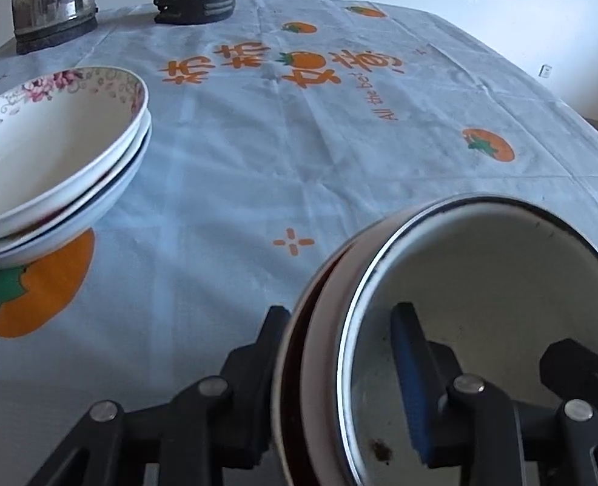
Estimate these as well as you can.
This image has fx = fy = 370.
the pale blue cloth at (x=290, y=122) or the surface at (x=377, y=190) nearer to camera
surface at (x=377, y=190)
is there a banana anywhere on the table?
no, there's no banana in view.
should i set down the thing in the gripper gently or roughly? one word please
gently
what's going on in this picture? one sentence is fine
a black gripper is holding the rim of some round, pale dishware over a table with a blue-grey cloth printed with orange fruit, and there's a stack of floral bowls on the left.
